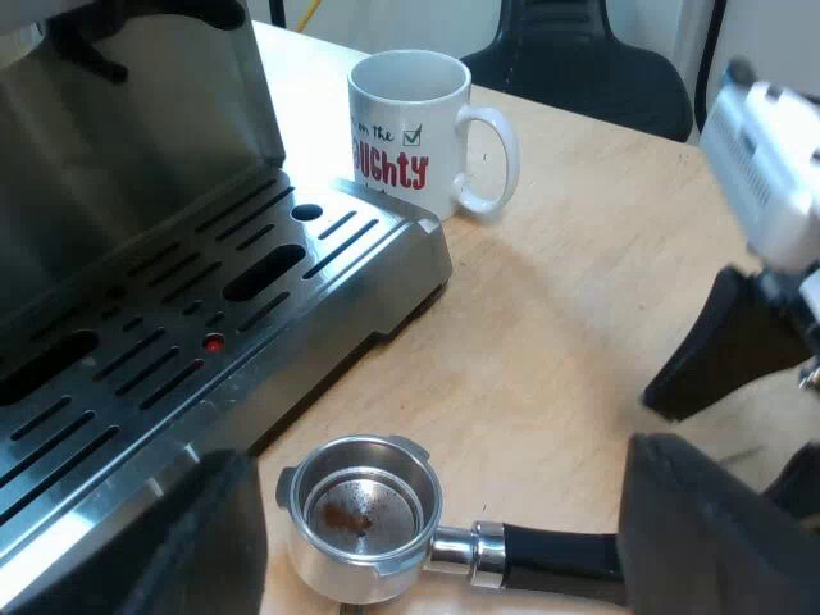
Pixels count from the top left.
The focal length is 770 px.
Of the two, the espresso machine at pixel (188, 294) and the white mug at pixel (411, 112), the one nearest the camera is the espresso machine.
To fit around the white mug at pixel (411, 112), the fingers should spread 108 mm.
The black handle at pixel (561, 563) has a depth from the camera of 313 mm.
